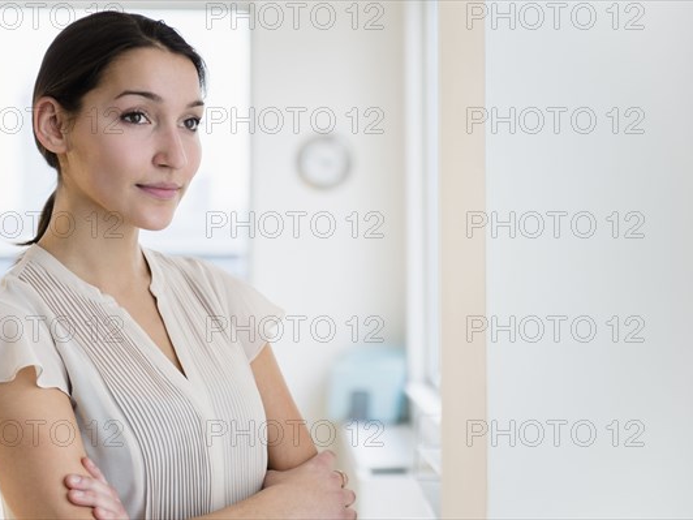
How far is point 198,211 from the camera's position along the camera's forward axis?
3499 mm

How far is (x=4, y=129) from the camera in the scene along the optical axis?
3233 mm

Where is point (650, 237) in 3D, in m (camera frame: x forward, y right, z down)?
(1.42, 0.49, -0.04)

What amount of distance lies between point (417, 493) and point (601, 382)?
106cm

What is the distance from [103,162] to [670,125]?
91 cm

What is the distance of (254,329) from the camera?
1.14 metres

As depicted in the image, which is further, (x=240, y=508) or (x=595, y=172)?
(x=595, y=172)

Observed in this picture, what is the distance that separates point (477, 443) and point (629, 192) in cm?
48

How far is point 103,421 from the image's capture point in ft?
3.04

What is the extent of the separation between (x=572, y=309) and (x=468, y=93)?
1.27ft

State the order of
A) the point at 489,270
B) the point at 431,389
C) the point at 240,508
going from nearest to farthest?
the point at 240,508 → the point at 489,270 → the point at 431,389

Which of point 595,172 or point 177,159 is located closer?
point 177,159

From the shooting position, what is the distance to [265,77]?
3.28m

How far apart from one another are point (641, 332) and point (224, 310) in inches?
27.7

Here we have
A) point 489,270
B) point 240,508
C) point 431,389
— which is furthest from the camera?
point 431,389

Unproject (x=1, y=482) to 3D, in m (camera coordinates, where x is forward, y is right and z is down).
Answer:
(0.91, -0.36, 0.24)

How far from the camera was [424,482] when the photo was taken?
2.42m

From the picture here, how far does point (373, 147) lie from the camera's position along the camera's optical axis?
11.1 ft

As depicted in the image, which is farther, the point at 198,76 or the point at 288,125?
the point at 288,125

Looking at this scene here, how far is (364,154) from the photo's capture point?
3.39m

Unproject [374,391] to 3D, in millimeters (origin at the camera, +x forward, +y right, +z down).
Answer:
(3254, 105, 493)

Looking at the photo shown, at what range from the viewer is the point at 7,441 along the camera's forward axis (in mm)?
881

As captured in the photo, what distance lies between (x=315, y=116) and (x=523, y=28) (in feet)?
6.65
